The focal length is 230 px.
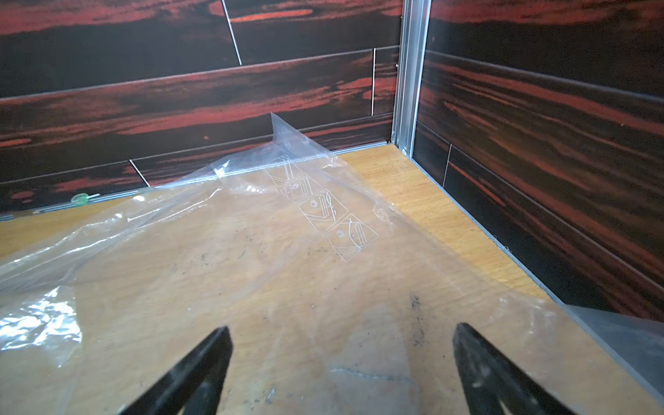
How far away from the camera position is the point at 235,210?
1.098ft

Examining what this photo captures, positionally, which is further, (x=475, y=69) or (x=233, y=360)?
(x=475, y=69)

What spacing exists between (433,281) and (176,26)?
1.457ft

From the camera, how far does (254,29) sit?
13.47 inches

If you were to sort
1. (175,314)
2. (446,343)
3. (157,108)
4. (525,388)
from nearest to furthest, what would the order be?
(525,388)
(446,343)
(175,314)
(157,108)

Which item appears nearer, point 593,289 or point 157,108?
point 593,289

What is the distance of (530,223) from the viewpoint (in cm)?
26.9

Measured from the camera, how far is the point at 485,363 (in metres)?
0.076

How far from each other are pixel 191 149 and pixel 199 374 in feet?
1.413

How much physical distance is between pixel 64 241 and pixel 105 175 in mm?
139

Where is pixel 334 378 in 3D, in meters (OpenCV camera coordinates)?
(0.001, 0.120, 0.173)

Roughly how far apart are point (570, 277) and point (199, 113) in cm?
53.8

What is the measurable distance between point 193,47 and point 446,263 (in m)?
0.431

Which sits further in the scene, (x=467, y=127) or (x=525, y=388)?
(x=467, y=127)

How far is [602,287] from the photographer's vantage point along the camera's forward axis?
0.215 m

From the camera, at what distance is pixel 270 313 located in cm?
21.4

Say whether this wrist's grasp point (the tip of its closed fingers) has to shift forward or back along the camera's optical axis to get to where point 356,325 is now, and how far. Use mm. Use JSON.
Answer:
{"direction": "forward", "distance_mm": 105}

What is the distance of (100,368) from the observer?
190 millimetres

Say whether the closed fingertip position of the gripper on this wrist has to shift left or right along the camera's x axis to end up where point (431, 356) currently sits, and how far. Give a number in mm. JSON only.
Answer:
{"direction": "right", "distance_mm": 75}

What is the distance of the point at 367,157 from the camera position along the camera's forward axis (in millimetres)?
426

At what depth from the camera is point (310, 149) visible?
1.428 ft

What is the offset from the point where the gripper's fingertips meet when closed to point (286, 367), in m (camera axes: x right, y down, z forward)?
(-0.037, 0.066, 0.086)

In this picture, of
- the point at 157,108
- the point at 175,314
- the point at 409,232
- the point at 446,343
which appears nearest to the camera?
the point at 446,343

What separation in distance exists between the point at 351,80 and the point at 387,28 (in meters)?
0.092

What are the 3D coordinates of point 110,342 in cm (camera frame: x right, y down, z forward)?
(-19.7, 11.2, 20.5)

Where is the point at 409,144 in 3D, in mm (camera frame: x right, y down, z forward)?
(152, -116, 468)

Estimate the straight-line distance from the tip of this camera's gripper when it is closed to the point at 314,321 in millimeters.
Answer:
121
